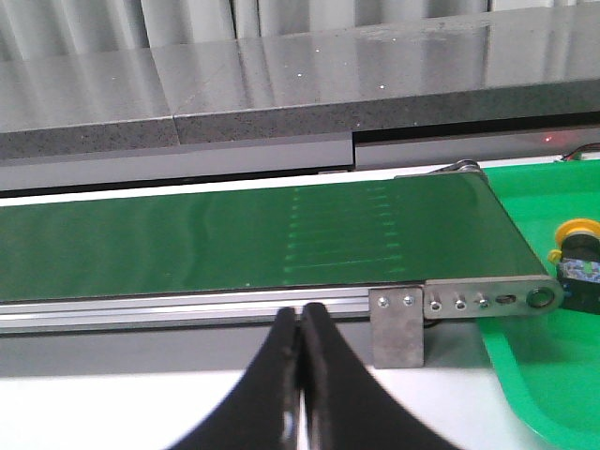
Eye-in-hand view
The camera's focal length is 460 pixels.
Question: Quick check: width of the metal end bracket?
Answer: About 3.3 cm, judging by the image.

